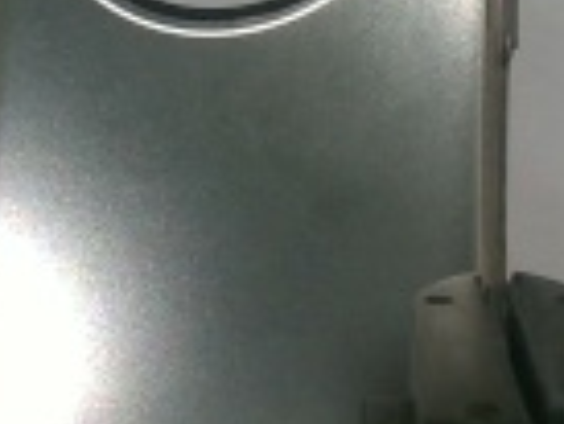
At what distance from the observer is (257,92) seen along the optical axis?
0.107 m

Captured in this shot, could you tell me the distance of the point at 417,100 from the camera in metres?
0.104

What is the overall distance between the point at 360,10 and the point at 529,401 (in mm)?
52

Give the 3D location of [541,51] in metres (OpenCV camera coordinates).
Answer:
(0.069, -0.043, 0.236)

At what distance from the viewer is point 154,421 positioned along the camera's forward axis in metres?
0.099

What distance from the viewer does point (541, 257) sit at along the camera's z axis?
20.4 centimetres

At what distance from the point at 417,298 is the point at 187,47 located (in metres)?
0.040

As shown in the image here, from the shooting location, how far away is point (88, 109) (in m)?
0.108

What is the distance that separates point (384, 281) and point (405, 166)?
14mm

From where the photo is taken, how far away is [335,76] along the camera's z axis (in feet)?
0.348

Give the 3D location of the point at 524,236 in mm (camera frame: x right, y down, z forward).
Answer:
(58, 6, 208)

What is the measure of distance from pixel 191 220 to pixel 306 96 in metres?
0.019

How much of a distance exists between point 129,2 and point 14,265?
0.034m

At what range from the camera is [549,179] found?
0.215 m

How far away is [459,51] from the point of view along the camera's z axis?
10.6 cm

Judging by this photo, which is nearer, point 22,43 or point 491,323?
point 491,323

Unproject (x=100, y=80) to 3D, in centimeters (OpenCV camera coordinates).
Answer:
(-2.0, -1.5, 10.9)

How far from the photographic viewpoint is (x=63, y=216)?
0.105m
